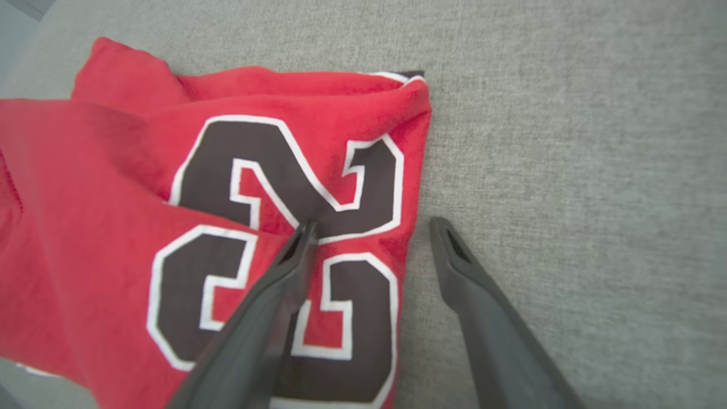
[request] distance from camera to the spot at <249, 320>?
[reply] 0.07 meters
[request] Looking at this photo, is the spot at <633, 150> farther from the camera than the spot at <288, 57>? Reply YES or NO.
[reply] NO
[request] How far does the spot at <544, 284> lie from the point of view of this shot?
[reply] 0.08 meters
